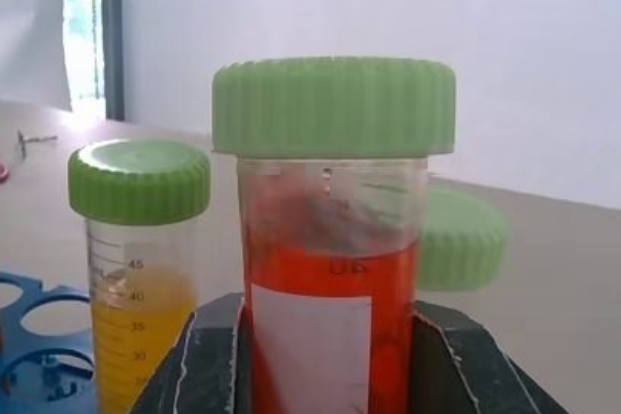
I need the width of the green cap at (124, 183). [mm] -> Close to 33 millimetres.
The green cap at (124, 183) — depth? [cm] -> Its depth is about 14.1 centimetres.
